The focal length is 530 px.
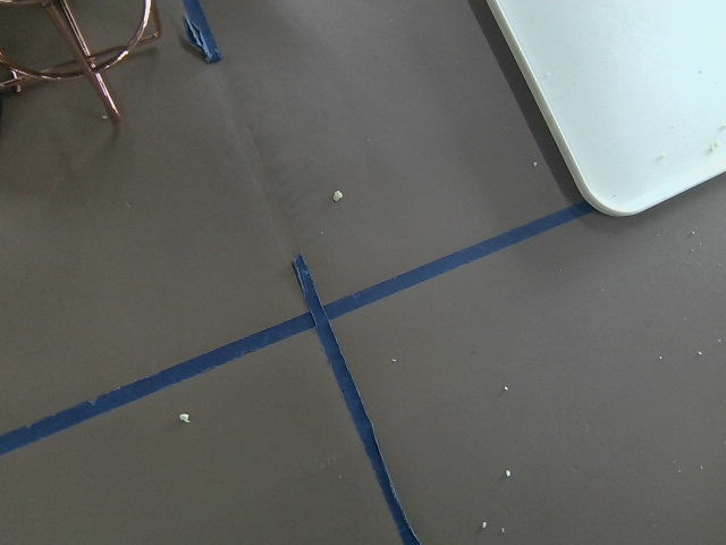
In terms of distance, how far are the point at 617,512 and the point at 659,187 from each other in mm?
234

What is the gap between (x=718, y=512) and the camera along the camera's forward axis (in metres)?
0.364

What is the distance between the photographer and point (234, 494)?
0.297 m

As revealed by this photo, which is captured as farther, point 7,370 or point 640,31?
point 640,31

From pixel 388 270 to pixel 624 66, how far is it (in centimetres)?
25.5

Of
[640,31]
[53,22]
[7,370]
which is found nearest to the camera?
[7,370]

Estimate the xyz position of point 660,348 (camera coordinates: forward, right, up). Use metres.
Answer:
(0.376, 0.212, -0.052)

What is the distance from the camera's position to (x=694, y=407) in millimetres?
375

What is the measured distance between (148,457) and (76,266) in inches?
4.50

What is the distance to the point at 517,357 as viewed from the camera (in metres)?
0.350

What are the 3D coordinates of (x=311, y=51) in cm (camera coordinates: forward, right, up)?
(35.4, -3.5, 15.0)

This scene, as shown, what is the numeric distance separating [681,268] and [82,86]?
0.426 metres

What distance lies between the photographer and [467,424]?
0.335m

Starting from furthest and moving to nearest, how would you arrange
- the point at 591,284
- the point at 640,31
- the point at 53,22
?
1. the point at 640,31
2. the point at 591,284
3. the point at 53,22

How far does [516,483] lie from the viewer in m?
0.336

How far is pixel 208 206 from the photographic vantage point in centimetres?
32.1

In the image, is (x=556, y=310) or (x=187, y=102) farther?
(x=556, y=310)

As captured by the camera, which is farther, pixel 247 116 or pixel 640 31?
pixel 640 31

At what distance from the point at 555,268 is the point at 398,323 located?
0.121 metres

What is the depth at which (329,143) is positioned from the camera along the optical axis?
34.6cm

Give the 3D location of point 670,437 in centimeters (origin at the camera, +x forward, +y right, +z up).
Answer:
(36.6, 21.4, -11.3)

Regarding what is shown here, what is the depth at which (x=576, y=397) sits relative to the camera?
355 mm

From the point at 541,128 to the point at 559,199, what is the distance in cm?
5.4
